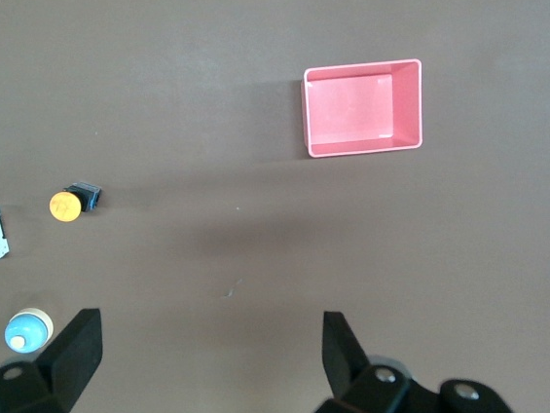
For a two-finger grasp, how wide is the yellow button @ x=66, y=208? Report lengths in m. 0.040
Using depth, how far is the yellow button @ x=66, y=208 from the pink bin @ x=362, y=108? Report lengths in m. 0.419
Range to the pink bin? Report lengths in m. 0.531
